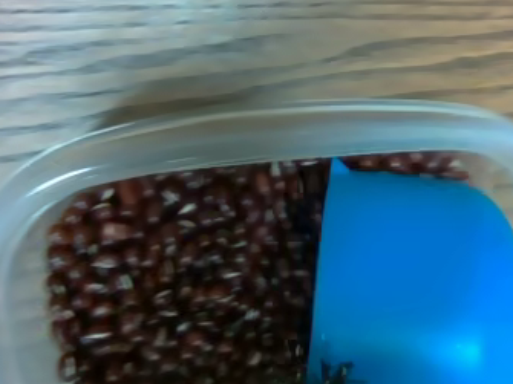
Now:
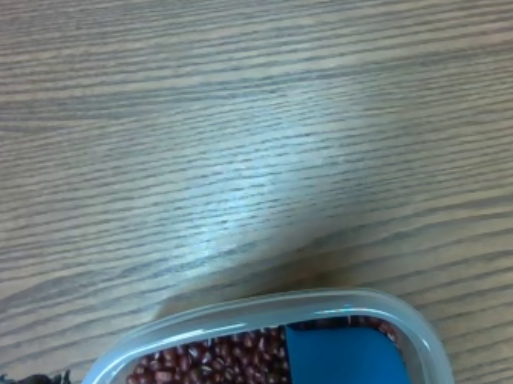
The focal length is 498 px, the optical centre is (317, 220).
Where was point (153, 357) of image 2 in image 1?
[100, 197]
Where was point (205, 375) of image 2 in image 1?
[186, 234]
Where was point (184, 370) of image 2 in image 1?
[152, 224]
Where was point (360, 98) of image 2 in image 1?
out of view
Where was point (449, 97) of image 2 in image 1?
out of view
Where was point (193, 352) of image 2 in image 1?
[169, 196]
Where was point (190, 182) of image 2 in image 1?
out of view
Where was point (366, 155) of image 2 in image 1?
out of view
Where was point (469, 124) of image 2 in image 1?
out of view
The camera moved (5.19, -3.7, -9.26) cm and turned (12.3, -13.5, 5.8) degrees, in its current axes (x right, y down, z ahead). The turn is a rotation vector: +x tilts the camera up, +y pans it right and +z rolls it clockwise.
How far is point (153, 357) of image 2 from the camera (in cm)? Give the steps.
Match in image 1: (100, 197)
Lens distortion: small
Corrected for the turn = (100, 197) rotated by (-12.3, 13.5, -5.8) degrees = (231, 318)
Shift in x = 231 − 153 = 78 px
Pixels from centre = 231 − 317 = -86 px
Depth = (focal length × move right − pixels from centre × move ahead) ÷ shift = (498 × 5.19 − (-86) × (-9.26)) ÷ 78 = (2584.62 − 796.36) ÷ 78 = 1788.26 ÷ 78 = 22.9 cm
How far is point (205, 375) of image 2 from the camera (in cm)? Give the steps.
Match in image 1: (186, 234)
Lens distortion: small
Corrected for the turn = (186, 234) rotated by (-12.3, 13.5, -5.8) degrees = (312, 349)
Shift in x = 312 − 205 = 107 px
Pixels from centre = 312 − 317 = -5 px
Depth = (focal length × move right − pixels from centre × move ahead) ÷ shift = (498 × 5.19 − (-5) × (-9.26)) ÷ 107 = (2584.62 − 46.3) ÷ 107 = 2538.32 ÷ 107 = 23.7 cm
